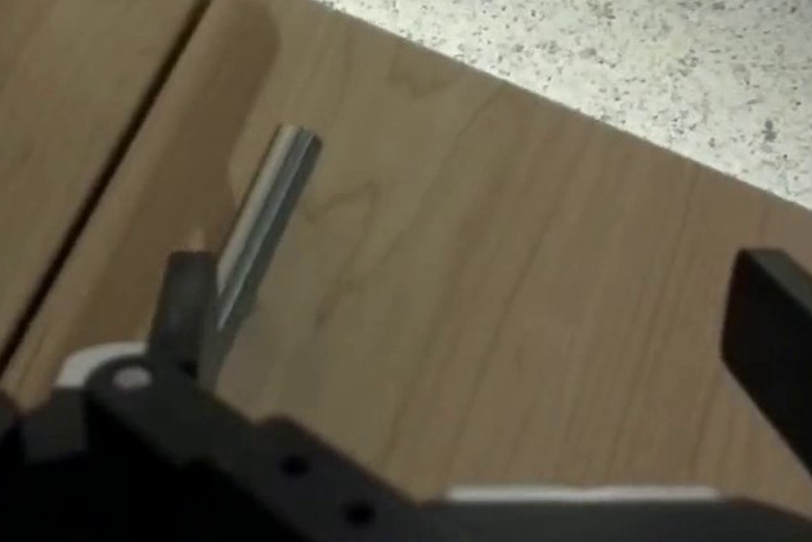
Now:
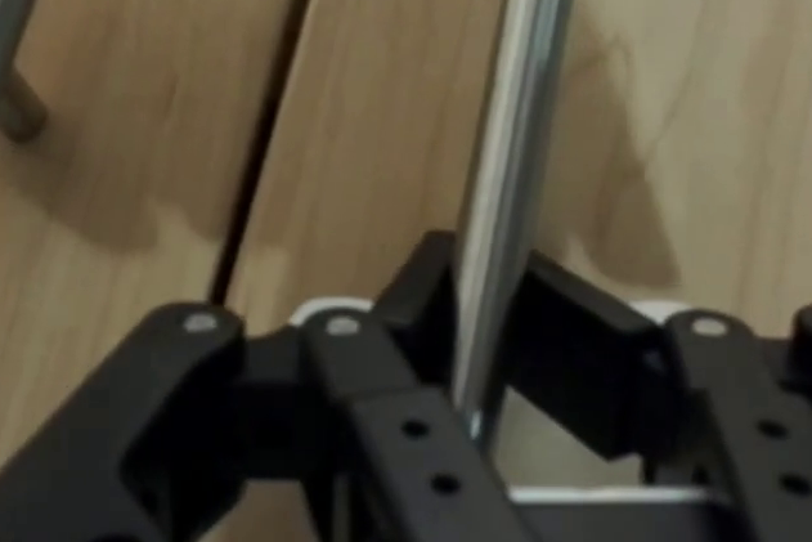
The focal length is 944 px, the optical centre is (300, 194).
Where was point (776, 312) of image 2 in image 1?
[426, 416]
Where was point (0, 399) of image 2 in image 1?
out of view
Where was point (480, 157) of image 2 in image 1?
[217, 256]
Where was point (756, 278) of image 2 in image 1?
[422, 383]
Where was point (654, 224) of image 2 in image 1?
[360, 326]
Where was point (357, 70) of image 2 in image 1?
[172, 166]
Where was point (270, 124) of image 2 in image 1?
[99, 193]
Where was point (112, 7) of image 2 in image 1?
out of view
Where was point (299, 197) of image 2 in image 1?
[105, 254]
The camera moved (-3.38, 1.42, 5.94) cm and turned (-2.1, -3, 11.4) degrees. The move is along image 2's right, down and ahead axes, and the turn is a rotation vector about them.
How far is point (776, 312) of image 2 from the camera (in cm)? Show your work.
Match in image 1: (426, 416)
Lens distortion: small
With the camera's turn undone = (426, 416) rotated by (2.1, 3, -11.4) degrees = (513, 348)
Shift in x = 513 - 776 = -263 px
Pixels from centre = 513 - 300 = 213 px
Depth = (focal length * move right - pixels from centre * move ahead) / shift = (944 * (-3.38) - 213 * 5.94) / (-263) = (-3190.72 - 1265.22) / (-263) = -4455.94 / (-263) = 16.9 cm
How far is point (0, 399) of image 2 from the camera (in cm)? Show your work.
Match in image 1: out of view, so can't triangulate
Estimated depth ≈ 17.4 cm
